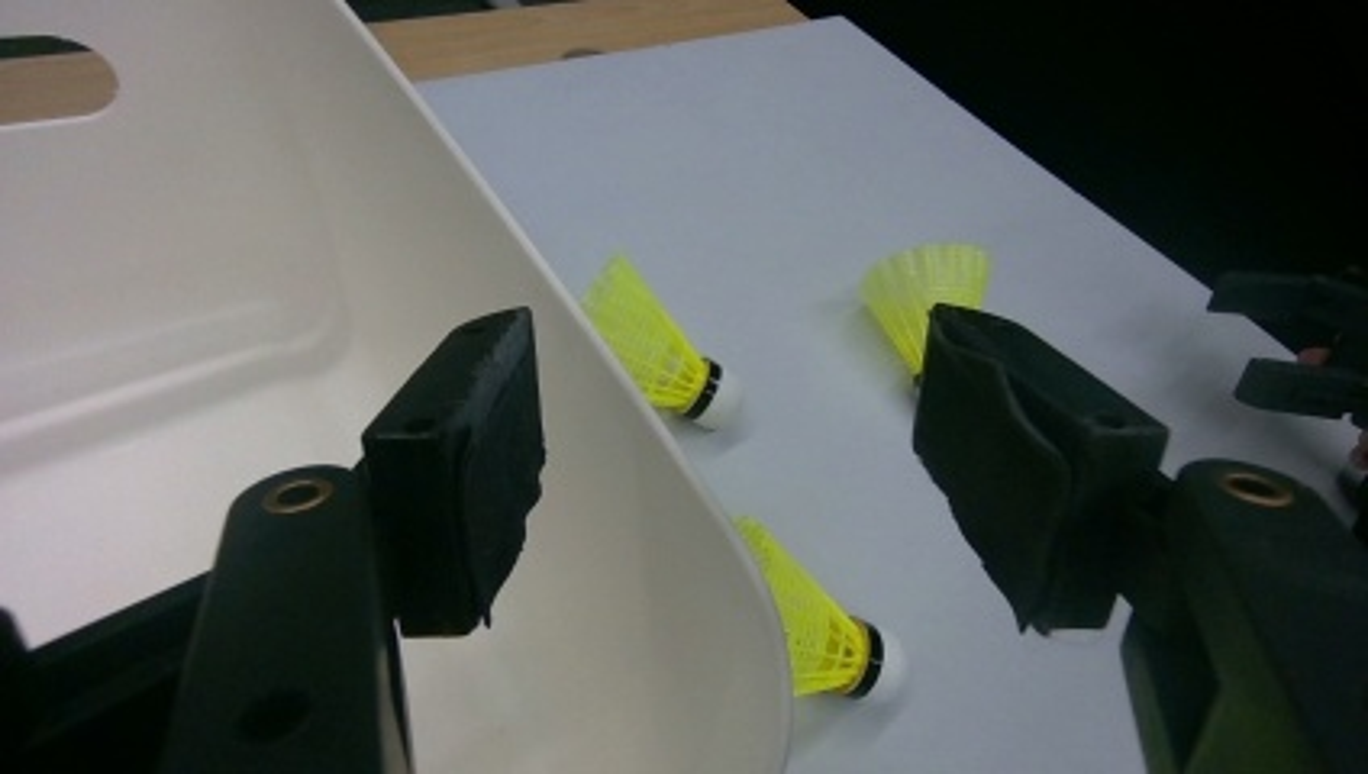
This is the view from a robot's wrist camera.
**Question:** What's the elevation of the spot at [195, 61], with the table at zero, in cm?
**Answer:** It's 10.7 cm up.

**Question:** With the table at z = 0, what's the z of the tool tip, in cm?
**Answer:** The tips are 16.7 cm up.

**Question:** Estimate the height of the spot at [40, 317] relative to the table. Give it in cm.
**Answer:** It's 2.8 cm up.

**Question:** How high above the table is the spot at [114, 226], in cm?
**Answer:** It's 5.5 cm up.

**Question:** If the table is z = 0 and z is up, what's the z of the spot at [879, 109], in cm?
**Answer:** It's 0.0 cm up.

